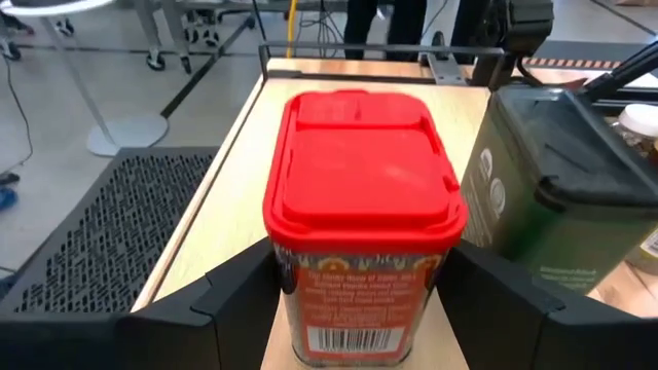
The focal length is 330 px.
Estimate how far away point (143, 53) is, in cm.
257.9
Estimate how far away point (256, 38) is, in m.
2.80
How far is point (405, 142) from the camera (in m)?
0.09
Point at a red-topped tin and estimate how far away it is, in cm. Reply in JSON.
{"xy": [359, 206], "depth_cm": 7.5}
